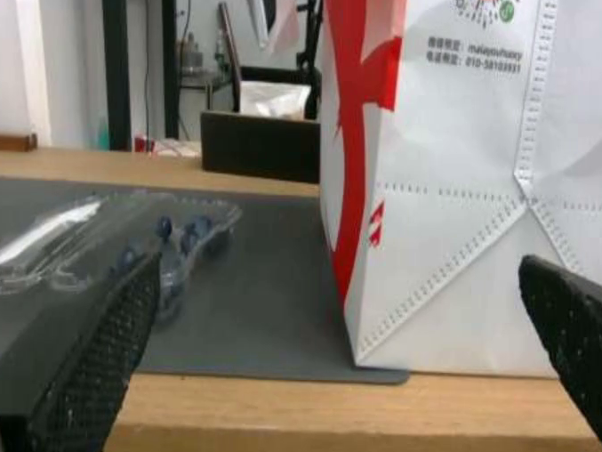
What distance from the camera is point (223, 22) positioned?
8.579 ft

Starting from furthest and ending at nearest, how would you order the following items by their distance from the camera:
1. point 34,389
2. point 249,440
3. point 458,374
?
point 458,374 > point 249,440 > point 34,389

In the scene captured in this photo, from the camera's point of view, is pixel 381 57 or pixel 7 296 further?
pixel 7 296

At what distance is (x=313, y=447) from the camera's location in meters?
0.240

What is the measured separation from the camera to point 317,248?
478mm

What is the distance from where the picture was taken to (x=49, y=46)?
83.9cm

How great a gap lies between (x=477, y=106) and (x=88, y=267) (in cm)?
33.1

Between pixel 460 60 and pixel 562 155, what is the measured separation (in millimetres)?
78

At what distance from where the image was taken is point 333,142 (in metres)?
0.358

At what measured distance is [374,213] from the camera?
26.3cm

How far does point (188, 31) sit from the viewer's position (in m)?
2.619

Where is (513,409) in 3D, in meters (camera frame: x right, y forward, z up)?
(0.132, 0.262, -0.085)

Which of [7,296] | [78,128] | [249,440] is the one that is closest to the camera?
[249,440]

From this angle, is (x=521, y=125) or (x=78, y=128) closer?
(x=521, y=125)

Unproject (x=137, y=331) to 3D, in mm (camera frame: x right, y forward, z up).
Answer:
(-40, 104, -19)

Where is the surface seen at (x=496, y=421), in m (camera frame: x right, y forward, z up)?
(0.116, 0.252, -0.087)

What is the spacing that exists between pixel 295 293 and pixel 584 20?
9.92 inches

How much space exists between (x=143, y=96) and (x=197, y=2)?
163.0cm

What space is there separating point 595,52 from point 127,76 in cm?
94.2

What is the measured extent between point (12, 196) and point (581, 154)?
622 millimetres

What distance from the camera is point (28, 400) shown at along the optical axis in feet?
0.219

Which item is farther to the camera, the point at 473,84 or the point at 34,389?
the point at 473,84

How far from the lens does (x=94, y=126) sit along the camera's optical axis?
104.0 cm
